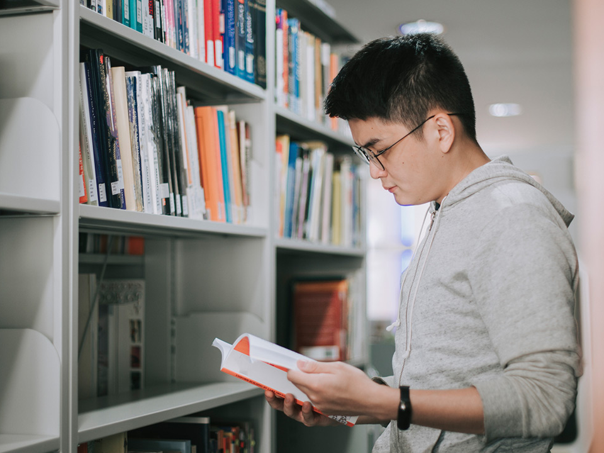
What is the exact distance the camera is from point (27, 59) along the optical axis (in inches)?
45.3

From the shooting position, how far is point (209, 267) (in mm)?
1920

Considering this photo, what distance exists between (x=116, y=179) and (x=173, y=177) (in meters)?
0.21

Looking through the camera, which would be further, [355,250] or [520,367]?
[355,250]

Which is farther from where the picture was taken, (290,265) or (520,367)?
(290,265)

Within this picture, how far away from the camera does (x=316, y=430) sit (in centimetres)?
247

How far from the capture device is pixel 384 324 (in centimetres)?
905

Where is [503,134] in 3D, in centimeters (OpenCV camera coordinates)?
(218, -100, 720)

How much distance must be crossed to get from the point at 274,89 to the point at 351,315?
39.9 inches

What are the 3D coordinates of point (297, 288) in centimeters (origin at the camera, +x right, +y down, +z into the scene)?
(-2, 25, 263)

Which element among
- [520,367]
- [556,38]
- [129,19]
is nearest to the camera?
[520,367]

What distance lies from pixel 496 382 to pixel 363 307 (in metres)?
1.73

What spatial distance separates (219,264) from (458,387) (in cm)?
95

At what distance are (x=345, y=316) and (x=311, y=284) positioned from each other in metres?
0.18

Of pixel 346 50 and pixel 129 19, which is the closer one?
pixel 129 19

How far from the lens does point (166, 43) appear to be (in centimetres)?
155

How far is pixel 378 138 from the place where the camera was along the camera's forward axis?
51.1 inches

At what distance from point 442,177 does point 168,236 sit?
35.1 inches

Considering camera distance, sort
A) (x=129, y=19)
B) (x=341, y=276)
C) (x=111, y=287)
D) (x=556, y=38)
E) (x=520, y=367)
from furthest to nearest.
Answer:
1. (x=556, y=38)
2. (x=341, y=276)
3. (x=111, y=287)
4. (x=129, y=19)
5. (x=520, y=367)

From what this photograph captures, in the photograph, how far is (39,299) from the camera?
112cm

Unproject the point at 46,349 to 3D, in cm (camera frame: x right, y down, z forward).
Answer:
(-43, 21, 109)

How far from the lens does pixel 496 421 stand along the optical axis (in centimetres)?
97

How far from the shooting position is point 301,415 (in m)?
1.31
